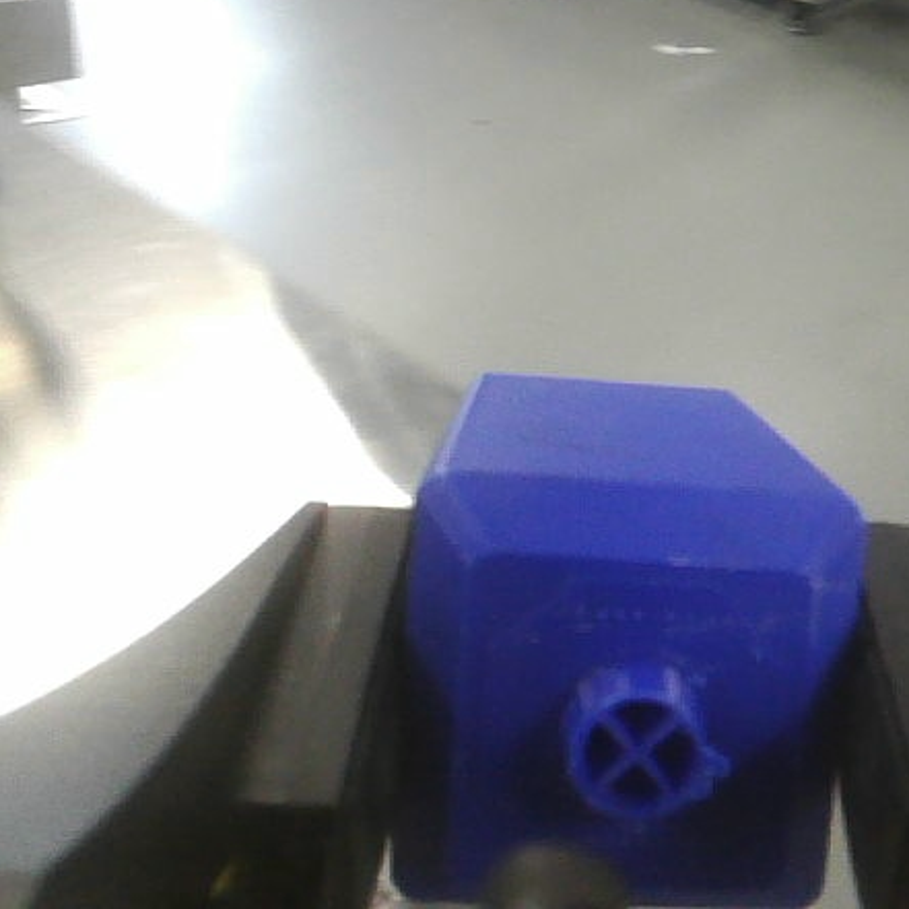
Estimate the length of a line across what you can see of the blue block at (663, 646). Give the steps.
Physical size ≈ 4.0 cm
Edges: (407, 635), (840, 654)
Size in the image = √((840 - 407)² + (654 - 635)²) = 433 px
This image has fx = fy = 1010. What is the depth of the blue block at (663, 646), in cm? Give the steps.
Depth = focal length · physical size / size in the image = 1010 · 4.0 / 433 = 9.3 cm
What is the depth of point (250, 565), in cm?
9.7
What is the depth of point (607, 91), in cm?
236.9
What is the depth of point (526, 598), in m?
0.087
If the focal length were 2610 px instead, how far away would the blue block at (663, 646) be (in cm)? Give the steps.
Depth = focal length · physical size / size in the image = 2610 · 4.0 / 433 = 24.1 cm
